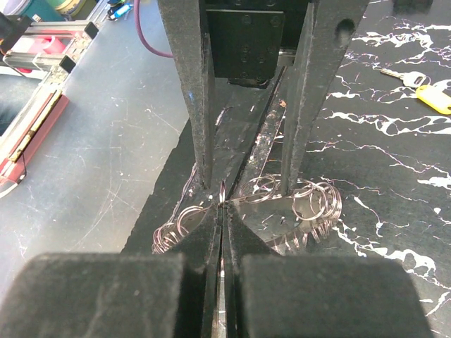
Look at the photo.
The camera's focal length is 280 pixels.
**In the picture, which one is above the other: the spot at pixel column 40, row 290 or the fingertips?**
The fingertips

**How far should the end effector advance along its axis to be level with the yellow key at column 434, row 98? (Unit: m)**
0.199 m

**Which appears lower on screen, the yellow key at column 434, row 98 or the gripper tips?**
The gripper tips

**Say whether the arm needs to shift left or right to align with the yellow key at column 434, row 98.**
Right

